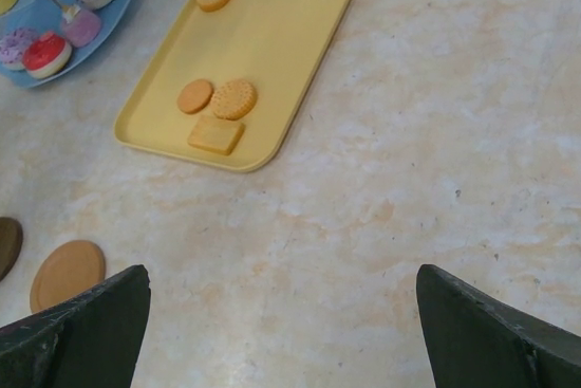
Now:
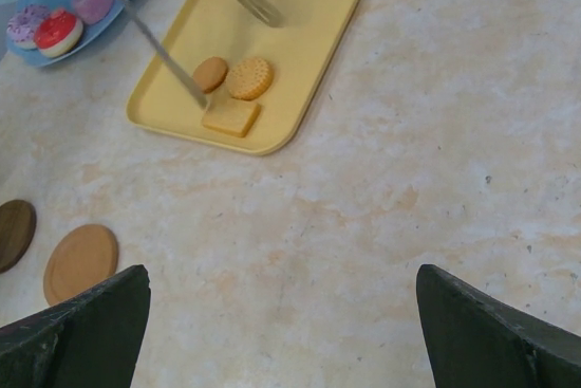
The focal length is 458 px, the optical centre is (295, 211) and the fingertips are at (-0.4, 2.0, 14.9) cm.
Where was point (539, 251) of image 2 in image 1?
[505, 258]
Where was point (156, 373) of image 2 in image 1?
[143, 384]
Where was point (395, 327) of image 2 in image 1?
[374, 333]
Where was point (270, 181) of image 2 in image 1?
[254, 196]
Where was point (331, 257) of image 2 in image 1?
[312, 268]
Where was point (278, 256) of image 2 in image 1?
[262, 268]
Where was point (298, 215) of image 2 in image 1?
[281, 228]
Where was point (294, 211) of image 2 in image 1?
[277, 225]
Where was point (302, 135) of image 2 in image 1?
[284, 153]
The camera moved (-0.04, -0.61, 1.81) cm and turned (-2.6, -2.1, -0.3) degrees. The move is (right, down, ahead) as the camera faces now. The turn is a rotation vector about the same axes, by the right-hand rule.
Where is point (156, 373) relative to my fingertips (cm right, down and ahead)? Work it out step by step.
Same point in image 1: (143, 384)
Lens distortion: small
With the camera's turn undone = (143, 384) rotated by (2.6, 2.1, 0.3) degrees = (163, 358)
Parallax in y = 358 - 373 = -15 px
Pixels from centre = 358 - 211 = 147 px
Depth = (focal length · move down - pixels from centre · move ahead) / parallax = (458 · (-0.61) - 147 · 1.81) / (-15) = (-279.38 - 266.07) / (-15) = -545.45 / (-15) = 36.4 cm
Right of the camera = (x - centre x) · depth / focal length = (156 - 295) · 36.4 / 458 = -11.0 cm
Down from the camera = (y - centre y) · depth / focal length = (373 - 211) · 36.4 / 458 = 12.9 cm
Offset = (right, down, depth) - fingertips = (-11.0, 12.9, 36.4) - (-0.4, 2.0, 14.9) = (-10.6, 10.9, 21.5) cm
If I closed now, would that point be between the fingertips? no
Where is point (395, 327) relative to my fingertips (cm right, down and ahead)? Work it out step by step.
Same point in image 1: (374, 333)
Lens distortion: small
With the camera's turn undone = (374, 333) rotated by (2.6, 2.1, 0.3) degrees = (390, 312)
Parallax in y = 312 - 327 = -15 px
Pixels from centre = 312 - 211 = 101 px
Depth = (focal length · move down - pixels from centre · move ahead) / parallax = (458 · (-0.61) - 101 · 1.81) / (-15) = (-279.38 - 182.81) / (-15) = -462.19 / (-15) = 30.8 cm
Right of the camera = (x - centre x) · depth / focal length = (395 - 295) · 30.8 / 458 = 6.7 cm
Down from the camera = (y - centre y) · depth / focal length = (327 - 211) · 30.8 / 458 = 7.8 cm
Offset = (right, down, depth) - fingertips = (6.7, 7.8, 30.8) - (-0.4, 2.0, 14.9) = (7.1, 5.8, 15.9) cm
If I closed now, would that point be between the fingertips? no
